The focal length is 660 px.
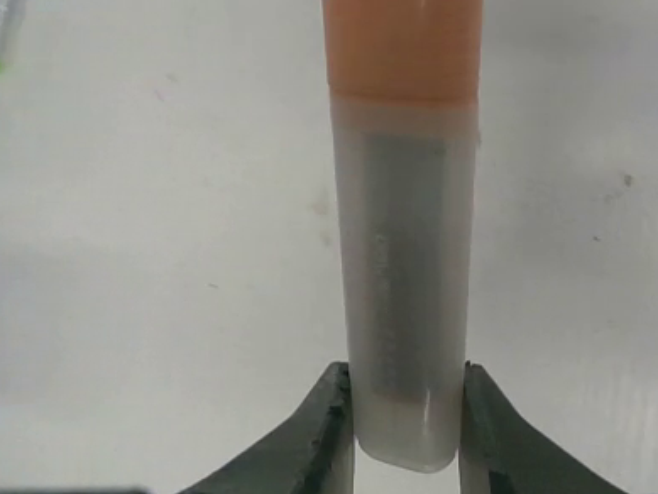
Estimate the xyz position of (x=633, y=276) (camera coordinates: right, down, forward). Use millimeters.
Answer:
(106, 10, 217)

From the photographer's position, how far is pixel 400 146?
95 mm

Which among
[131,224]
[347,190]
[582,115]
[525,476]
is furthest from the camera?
[131,224]

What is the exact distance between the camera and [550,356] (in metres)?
0.233

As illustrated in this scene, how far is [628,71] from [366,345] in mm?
153

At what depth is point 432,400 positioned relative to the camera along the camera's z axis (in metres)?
0.117

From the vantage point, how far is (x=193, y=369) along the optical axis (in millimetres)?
301

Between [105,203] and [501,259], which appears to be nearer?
[501,259]

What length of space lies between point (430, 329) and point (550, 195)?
0.135 metres

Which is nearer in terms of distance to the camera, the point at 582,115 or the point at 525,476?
the point at 525,476

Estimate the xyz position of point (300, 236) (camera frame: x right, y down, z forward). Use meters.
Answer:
(-0.011, -0.004, 0.270)

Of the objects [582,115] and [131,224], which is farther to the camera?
[131,224]

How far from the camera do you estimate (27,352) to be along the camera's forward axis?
34.1cm

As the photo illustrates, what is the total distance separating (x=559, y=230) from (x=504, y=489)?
0.545ft

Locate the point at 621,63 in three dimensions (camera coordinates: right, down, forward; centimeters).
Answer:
(9.6, -6.1, 21.1)

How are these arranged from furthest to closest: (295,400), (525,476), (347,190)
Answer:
(295,400) > (347,190) > (525,476)

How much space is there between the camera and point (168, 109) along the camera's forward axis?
0.287 m

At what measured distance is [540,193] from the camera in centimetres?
22.7

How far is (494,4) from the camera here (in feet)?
0.742

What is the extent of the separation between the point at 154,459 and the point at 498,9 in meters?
0.248

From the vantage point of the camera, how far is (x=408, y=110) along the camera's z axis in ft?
0.305

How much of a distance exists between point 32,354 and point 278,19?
0.204 m

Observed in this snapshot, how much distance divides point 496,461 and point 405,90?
0.052 m
